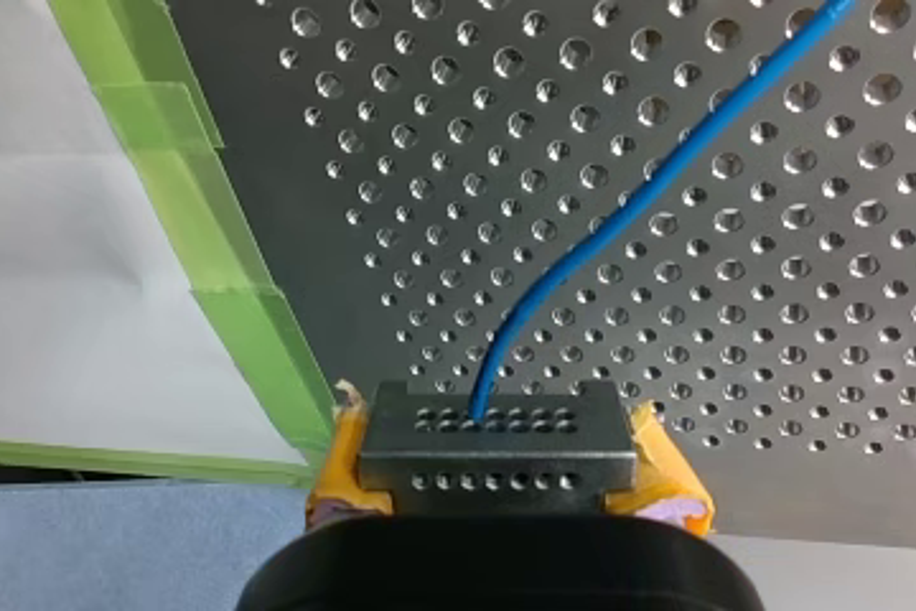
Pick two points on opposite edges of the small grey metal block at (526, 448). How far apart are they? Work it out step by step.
Actual size ≈ 3.9 cm
Edge pixels: (362, 448), (632, 448)
Apparent size = 632 − 362 = 270 px
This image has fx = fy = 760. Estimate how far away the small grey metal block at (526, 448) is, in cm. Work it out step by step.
Depth = focal length × actual size ÷ apparent size = 760 × 3.9 ÷ 270 = 11.0 cm
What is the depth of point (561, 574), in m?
0.082
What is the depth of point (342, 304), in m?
0.323
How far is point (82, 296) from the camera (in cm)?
36.5
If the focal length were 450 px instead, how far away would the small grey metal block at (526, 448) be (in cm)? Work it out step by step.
Depth = focal length × actual size ÷ apparent size = 450 × 3.9 ÷ 270 = 6.5 cm
